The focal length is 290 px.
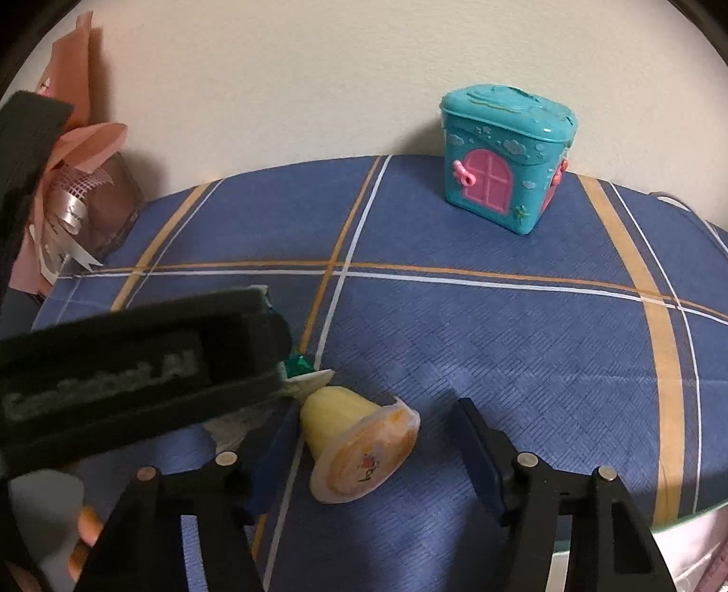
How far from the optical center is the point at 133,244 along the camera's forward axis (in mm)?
278

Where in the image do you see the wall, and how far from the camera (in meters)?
(320, 75), 0.212 meters

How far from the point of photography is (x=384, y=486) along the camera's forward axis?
10.2 centimetres

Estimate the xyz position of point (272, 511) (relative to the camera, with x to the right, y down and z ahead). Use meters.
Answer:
(-0.043, 0.096, 0.101)

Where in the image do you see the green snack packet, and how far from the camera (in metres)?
[300, 367], 0.126 metres

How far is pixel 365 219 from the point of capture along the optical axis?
202 millimetres

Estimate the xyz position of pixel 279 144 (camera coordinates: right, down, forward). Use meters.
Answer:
(-0.090, -0.164, 0.275)

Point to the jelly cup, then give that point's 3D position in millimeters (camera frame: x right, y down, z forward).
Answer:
(362, 445), at (-1, 49, 87)

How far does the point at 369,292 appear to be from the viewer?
16.1cm

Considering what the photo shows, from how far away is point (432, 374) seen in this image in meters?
0.13

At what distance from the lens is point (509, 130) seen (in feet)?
0.41

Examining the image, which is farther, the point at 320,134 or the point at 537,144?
the point at 320,134

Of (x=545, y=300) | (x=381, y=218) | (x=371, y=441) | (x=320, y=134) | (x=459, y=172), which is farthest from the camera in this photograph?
(x=320, y=134)

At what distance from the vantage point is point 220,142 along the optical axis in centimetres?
27.8

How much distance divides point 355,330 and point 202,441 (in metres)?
0.10

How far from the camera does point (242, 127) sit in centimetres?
26.1

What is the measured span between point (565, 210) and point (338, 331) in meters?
0.20

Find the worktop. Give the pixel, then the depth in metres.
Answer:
(511, 332), 0.132 metres

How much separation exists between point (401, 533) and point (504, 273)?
0.472ft

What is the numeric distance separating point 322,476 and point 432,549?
0.06 meters

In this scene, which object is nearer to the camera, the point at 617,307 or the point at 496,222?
the point at 617,307
